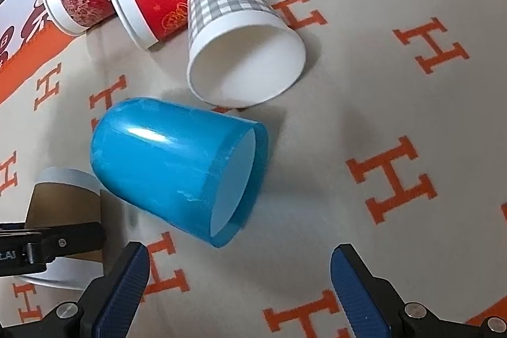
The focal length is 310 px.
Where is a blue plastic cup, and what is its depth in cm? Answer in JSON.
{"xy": [190, 166], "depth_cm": 15.3}
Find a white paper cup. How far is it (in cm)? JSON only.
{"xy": [246, 55], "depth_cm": 19.3}
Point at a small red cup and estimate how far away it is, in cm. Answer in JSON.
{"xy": [149, 1], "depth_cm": 20.4}
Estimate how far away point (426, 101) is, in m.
0.18
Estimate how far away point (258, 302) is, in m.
0.19
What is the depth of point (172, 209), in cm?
16.1
